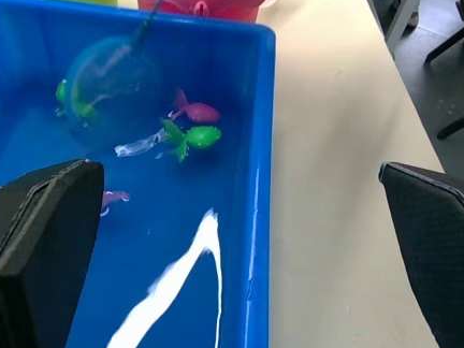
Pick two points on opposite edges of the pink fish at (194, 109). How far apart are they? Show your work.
Actual span ≈ 3.1 cm
Opposite edges: (173, 103), (218, 117)
Span in pixels = sqrt((218 - 173)^2 + (117 - 103)^2) = 47 px
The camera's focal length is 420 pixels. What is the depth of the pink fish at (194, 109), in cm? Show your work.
Depth = focal length * actual span / span in pixels = 420 * 3.1 / 47 = 27.7 cm
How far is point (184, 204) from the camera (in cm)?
23.4
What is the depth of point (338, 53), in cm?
39.7
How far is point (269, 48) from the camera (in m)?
0.246
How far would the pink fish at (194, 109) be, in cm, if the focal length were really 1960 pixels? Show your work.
Depth = focal length * actual span / span in pixels = 1960 * 3.1 / 47 = 129.3 cm
